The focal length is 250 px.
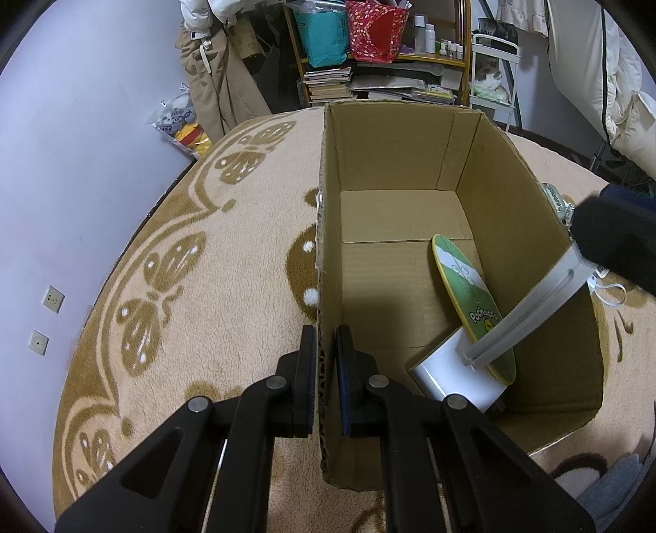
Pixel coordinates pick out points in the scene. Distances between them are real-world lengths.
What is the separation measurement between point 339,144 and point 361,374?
196 mm

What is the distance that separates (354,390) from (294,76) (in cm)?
121.8

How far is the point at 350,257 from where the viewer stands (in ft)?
0.74

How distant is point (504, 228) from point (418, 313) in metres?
0.10

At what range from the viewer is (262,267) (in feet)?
0.81

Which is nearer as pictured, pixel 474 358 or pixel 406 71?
pixel 474 358

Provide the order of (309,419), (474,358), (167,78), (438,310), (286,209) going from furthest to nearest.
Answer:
(167,78), (286,209), (438,310), (474,358), (309,419)

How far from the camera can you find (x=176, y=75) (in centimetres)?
77.5

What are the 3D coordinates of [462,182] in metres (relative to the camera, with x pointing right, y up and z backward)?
(0.146, 0.090, -0.228)

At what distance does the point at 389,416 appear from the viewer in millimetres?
62

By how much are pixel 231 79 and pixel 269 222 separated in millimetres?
918

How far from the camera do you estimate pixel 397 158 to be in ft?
0.72

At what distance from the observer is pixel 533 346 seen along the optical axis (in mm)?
123

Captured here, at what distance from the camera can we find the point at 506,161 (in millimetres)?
146

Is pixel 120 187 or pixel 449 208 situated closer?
pixel 449 208

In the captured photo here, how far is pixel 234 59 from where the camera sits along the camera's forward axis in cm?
69.7

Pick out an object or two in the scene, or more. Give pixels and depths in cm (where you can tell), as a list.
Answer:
- open cardboard box [393, 164]: 22.7 cm
- white block [447, 373]: 14.3 cm
- green oval mirror [471, 295]

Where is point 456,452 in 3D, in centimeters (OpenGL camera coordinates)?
(3.6, -4.9, -4.7)
